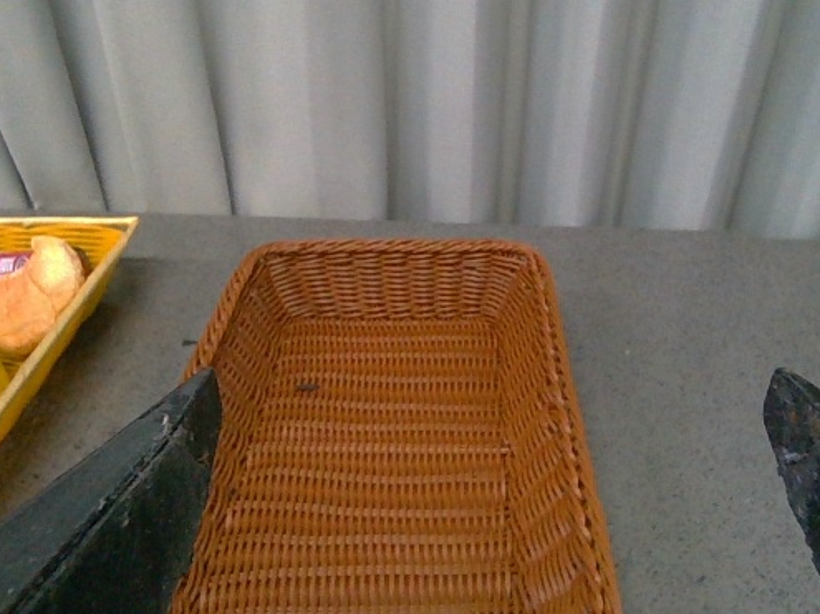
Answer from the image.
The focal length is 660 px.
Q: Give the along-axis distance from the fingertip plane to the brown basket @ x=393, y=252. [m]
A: The brown basket @ x=393, y=252 is 0.381 m ahead.
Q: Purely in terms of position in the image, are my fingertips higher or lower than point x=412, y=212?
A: In the image, the fingertips appear lower than point x=412, y=212.
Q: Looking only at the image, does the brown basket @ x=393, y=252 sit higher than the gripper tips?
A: Yes.
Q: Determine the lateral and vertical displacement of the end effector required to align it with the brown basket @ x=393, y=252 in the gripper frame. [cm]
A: It's 3.6 cm left and 20.8 cm down.
